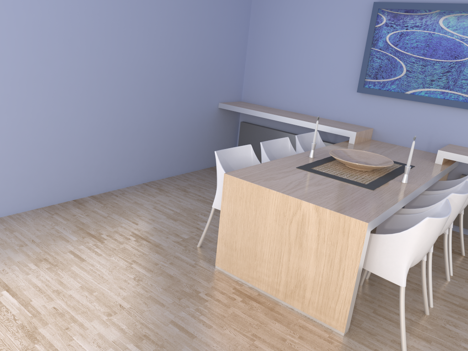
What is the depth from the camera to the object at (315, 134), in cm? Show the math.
Edge pixels: (317, 117), (311, 158)
True size across the view ≈ 33.9 cm
Size in pixels = √((317 − 311)² + (158 − 117)²) = 41 px
Focal length ≈ 410 px
Distance from the camera = focal length × true size ÷ size in pixels = 410 × 33.9 ÷ 41 = 339.0 cm
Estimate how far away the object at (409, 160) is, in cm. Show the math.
Edge pixels: (415, 135), (404, 183)
True size across the view ≈ 34.9 cm
Size in pixels = √((415 − 404)² + (183 − 135)²) = 49 px
Distance from the camera = focal length × true size ÷ size in pixels = 410 × 34.9 ÷ 49 = 292.0 cm
